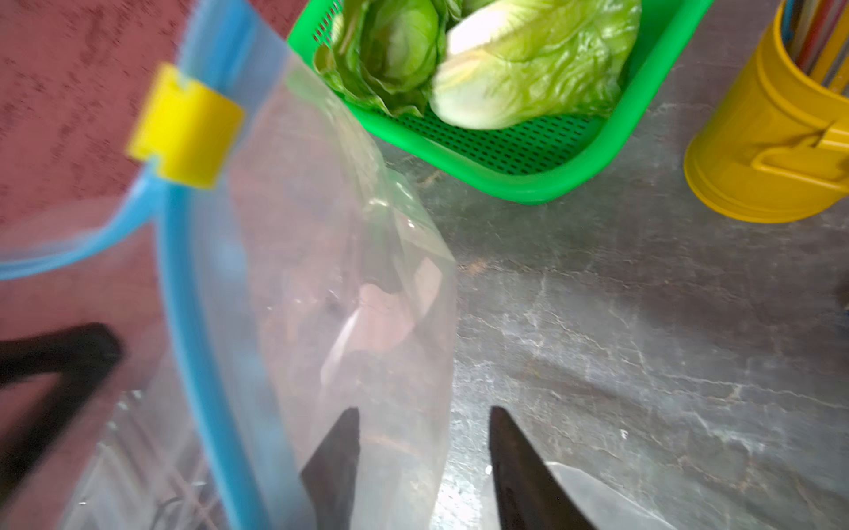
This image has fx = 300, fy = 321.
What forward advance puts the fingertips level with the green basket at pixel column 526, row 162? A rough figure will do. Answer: 24 centimeters
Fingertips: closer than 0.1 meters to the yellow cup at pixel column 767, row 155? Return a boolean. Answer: false
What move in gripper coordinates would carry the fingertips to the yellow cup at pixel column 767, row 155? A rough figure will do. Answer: right: 19 centimeters, then up: 6 centimeters, then forward: 11 centimeters
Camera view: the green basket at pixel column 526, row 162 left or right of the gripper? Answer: right
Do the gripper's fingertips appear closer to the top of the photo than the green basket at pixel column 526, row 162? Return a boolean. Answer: false
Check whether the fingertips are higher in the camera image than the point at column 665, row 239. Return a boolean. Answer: false
